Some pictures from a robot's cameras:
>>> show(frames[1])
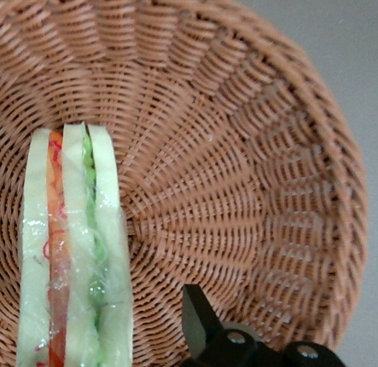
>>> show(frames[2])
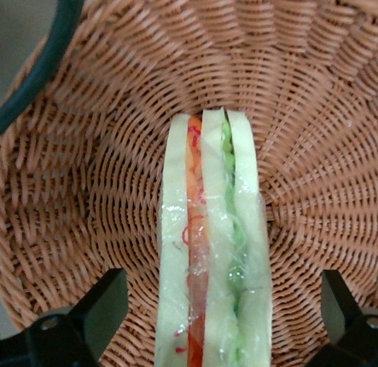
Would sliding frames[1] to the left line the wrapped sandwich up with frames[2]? no
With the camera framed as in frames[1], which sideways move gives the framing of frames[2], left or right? left
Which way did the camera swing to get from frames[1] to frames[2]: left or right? left
